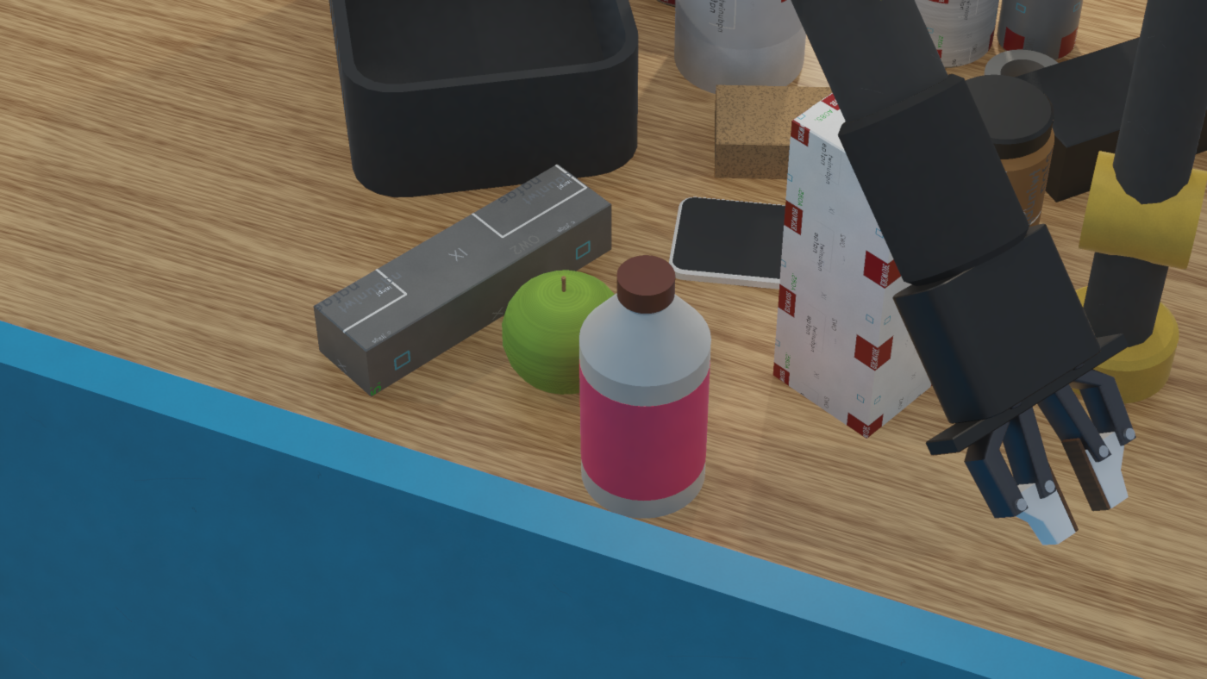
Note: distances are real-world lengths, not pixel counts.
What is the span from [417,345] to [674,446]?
7.34 inches

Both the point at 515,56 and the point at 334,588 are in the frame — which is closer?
the point at 334,588

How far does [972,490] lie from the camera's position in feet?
4.07

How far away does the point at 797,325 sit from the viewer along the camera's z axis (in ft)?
4.13

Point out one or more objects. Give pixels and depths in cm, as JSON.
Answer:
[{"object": "box", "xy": [460, 278], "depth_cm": 130.5}]

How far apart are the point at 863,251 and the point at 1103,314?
16.7cm

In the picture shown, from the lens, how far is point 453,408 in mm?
1286

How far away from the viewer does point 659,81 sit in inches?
58.84

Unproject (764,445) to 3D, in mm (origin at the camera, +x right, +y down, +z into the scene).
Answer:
(91, 60, 1265)

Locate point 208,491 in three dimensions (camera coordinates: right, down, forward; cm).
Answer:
(-15.8, 6.1, 89.3)

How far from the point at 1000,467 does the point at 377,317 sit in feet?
1.76

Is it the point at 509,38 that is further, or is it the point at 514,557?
the point at 509,38

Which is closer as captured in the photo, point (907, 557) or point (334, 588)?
point (334, 588)

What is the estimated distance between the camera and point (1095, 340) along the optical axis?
2.767 feet

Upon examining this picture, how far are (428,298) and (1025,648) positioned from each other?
1.900 feet

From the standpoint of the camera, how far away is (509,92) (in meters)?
1.37

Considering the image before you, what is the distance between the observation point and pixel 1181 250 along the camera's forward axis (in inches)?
47.20

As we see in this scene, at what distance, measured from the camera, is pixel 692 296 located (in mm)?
1350
